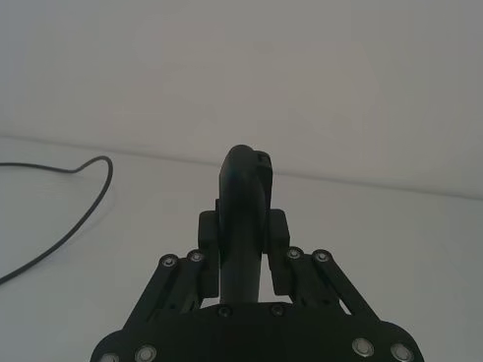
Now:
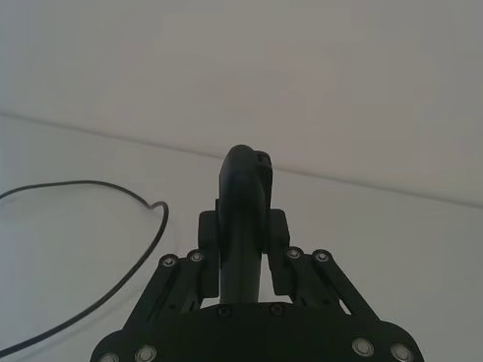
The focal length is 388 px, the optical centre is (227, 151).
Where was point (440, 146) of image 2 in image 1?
[351, 132]
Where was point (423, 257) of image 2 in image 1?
[344, 230]
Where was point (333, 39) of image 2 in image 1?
[255, 31]
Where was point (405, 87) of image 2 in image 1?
[320, 76]
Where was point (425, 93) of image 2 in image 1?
[337, 83]
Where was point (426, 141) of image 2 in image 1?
[339, 128]
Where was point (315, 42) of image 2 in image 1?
[237, 34]
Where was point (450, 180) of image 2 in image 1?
[361, 165]
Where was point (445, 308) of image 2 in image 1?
[367, 271]
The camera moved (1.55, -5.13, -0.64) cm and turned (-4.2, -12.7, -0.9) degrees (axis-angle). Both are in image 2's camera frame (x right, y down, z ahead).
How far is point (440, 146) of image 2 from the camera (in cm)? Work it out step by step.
Same point in image 1: (351, 132)
Lens distortion: small
Without the rotation = (351, 132) rotated by (4.2, 12.7, 0.9) degrees = (457, 103)
Parallax in y = 103 - 146 = -43 px
Pixels from centre = 103 - 151 = -48 px
Depth = (focal length * move down - pixels from centre * move ahead) / parallax = (388 * (-5.13) - (-48) * (-0.64)) / (-43) = (-1990.44 - 30.72) / (-43) = -2021.16 / (-43) = 47.0 cm
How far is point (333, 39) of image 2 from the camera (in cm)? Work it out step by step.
Same point in image 1: (255, 31)
Lens distortion: small
Without the rotation = (255, 31) rotated by (4.2, 12.7, 0.9) degrees = (349, -6)
Parallax in y = -6 - 39 = -45 px
Pixels from centre = -6 - 151 = -157 px
Depth = (focal length * move down - pixels from centre * move ahead) / parallax = (388 * (-5.13) - (-157) * (-0.64)) / (-45) = (-1990.44 - 100.48) / (-45) = -2090.92 / (-45) = 46.5 cm
